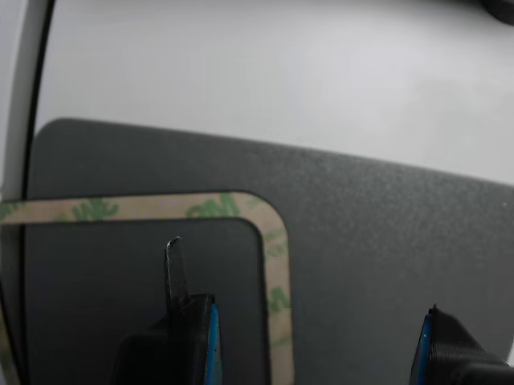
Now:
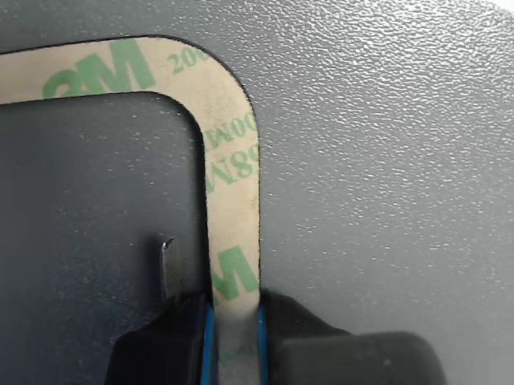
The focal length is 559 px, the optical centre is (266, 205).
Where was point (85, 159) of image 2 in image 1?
[195, 253]
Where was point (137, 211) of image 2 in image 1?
[222, 276]
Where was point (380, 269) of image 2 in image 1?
[341, 298]
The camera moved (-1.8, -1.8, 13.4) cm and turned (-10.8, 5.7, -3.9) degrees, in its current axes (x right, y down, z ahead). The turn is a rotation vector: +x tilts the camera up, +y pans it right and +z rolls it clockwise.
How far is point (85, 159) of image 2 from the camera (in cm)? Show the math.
In image 1: (195, 253)
Lens distortion: too large to triangulate
Estimated depth ≈ 11.1 cm
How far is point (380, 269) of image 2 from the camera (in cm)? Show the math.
In image 1: (341, 298)
Lens distortion: small
Without the rotation = (341, 298) rotated by (10.8, -5.7, 3.9) degrees = (281, 194)
Disparity in x = 281 − 380 = -99 px
Pixels from centre = 281 − 266 = 15 px
Depth = (focal length × move right − pixels from centre × move ahead) ÷ disparity = (559 × (-1.8) − 15 × 13.4) ÷ (-99) = (-1006.2 − 201) ÷ (-99) = -1207.2 ÷ (-99) = 12.2 cm
